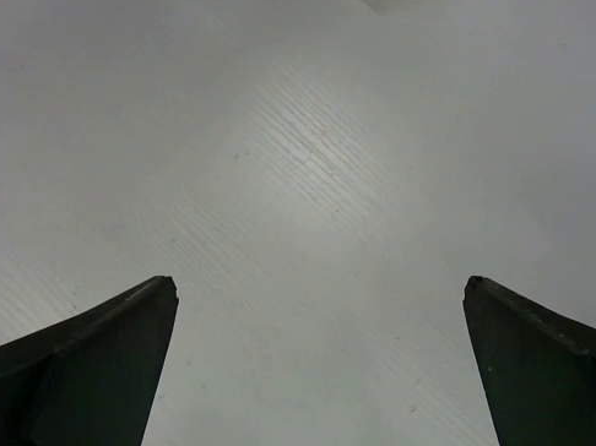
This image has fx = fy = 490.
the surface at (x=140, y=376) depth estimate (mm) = 126
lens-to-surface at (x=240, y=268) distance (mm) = 308
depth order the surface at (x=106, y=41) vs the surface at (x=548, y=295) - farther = surface at (x=106, y=41)
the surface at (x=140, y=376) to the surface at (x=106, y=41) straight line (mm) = 290
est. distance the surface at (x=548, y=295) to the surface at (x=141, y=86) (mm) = 302
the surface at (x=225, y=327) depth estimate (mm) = 301
